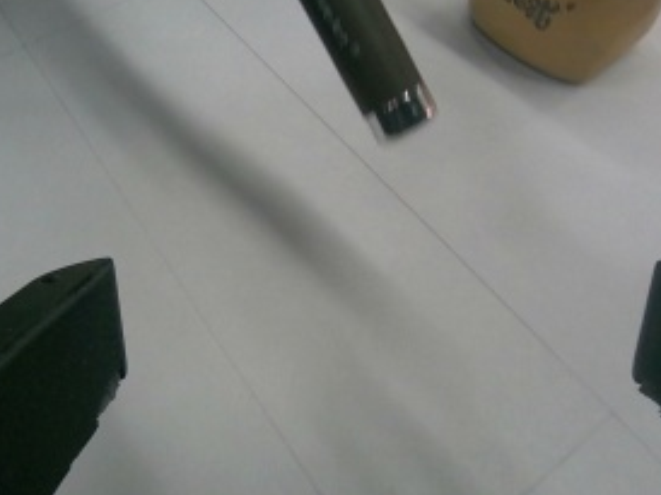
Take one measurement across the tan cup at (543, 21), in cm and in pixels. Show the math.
Actual size ≈ 7.7 cm
Edge pixels: (474, 21), (654, 21)
Apparent size = 654 - 474 = 180 px
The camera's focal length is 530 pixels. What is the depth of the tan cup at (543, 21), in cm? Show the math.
Distance from the camera = focal length × actual size / apparent size = 530 × 7.7 / 180 = 22.7 cm
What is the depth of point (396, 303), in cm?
19.6
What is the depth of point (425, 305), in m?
0.20
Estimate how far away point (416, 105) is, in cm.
13.5
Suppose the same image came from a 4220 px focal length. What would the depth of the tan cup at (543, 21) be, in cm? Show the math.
Distance from the camera = focal length × actual size / apparent size = 4220 × 7.7 / 180 = 180.5 cm
